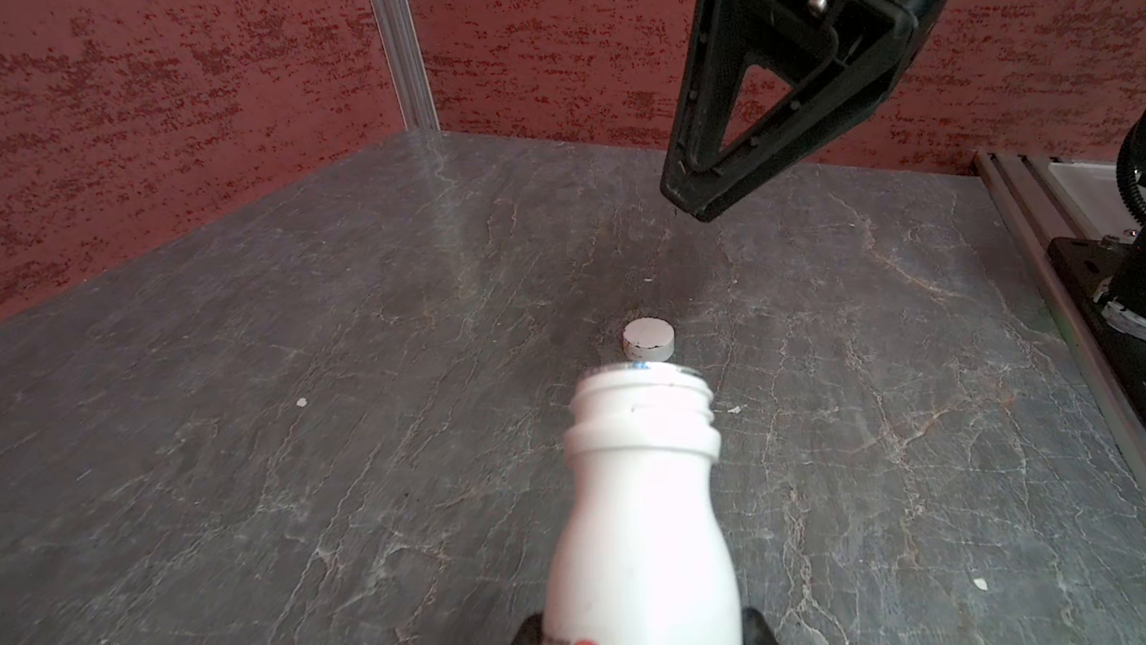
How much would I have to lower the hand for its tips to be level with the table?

around 3.8 in

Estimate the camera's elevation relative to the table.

around 7.6 in

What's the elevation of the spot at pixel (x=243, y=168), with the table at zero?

around 0.8 in

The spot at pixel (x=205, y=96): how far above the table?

around 3.4 in

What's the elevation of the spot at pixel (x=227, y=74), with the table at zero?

around 3.9 in

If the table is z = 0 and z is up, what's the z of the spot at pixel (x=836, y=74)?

around 6.3 in

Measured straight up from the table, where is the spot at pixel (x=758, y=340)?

around 0.0 in

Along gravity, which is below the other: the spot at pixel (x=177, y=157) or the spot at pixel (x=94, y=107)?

the spot at pixel (x=177, y=157)

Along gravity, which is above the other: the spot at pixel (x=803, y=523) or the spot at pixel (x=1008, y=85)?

the spot at pixel (x=1008, y=85)

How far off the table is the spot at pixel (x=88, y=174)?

around 2.3 in

